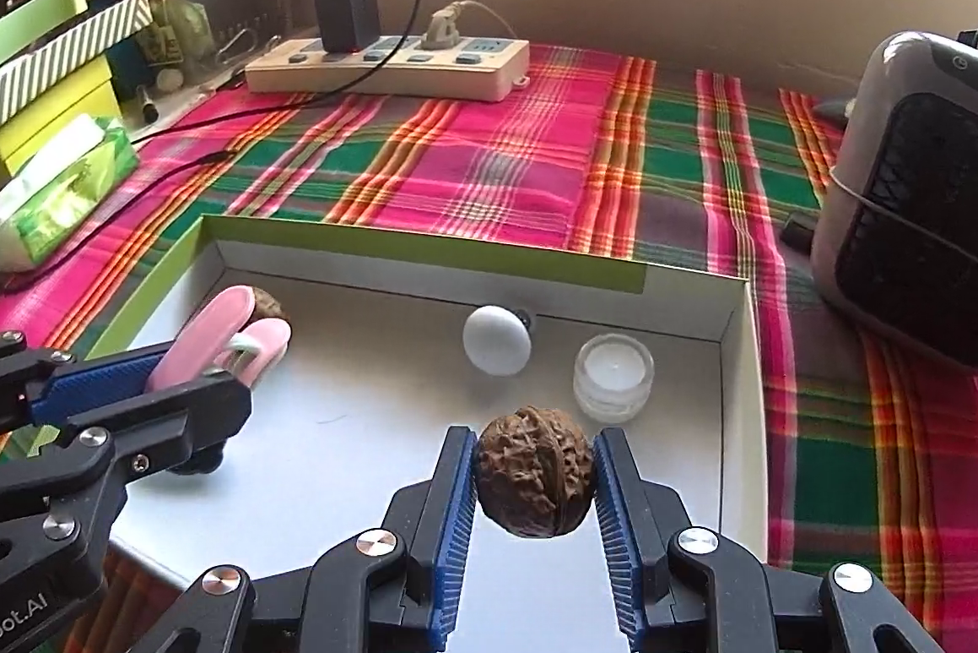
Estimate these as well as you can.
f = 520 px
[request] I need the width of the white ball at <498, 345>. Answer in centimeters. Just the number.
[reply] 2.4
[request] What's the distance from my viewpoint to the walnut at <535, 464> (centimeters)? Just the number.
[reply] 10.4
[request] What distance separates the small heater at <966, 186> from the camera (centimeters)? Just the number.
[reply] 13.6
